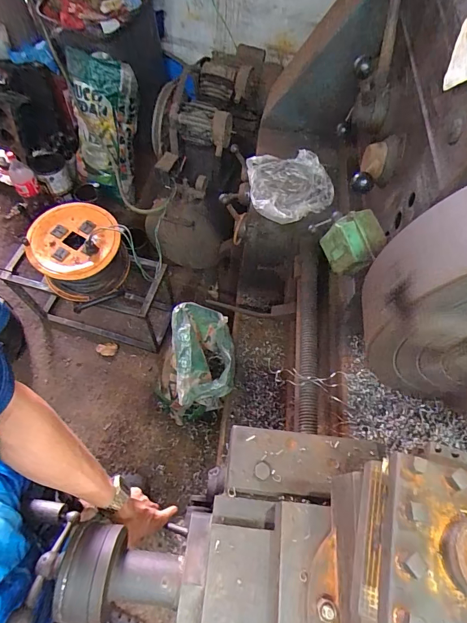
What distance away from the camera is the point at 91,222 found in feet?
3.870

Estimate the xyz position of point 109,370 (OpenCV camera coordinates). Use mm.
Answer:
(-491, 234, 1485)

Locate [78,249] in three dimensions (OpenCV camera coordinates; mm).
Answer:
(-476, -192, 1154)

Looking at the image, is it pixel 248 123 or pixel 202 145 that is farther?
pixel 248 123

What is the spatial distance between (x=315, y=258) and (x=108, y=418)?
3.216ft

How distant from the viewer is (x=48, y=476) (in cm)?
47.4

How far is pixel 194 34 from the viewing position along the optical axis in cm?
162.9

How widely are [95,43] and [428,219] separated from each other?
60.66 inches

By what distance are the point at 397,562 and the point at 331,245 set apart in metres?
0.475

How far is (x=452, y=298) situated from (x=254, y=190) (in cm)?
61.1

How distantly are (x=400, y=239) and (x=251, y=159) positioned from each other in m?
0.586

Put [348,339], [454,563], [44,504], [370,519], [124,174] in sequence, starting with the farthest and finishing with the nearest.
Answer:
[124,174]
[348,339]
[44,504]
[370,519]
[454,563]

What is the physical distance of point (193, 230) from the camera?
1324mm

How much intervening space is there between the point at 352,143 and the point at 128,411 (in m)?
1.152

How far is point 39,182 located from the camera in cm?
168.9

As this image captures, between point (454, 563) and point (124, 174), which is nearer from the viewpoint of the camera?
point (454, 563)

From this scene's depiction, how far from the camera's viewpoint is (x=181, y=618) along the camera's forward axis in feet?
1.499

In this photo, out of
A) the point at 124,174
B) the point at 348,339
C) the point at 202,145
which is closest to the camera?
the point at 348,339

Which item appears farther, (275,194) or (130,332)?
(130,332)

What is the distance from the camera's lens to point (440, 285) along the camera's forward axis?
14.72 inches

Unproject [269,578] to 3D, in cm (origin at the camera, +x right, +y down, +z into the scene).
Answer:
(4.5, 33.0, 46.3)

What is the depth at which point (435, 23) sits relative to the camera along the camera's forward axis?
23.79 inches

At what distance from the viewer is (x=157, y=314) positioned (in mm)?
1613
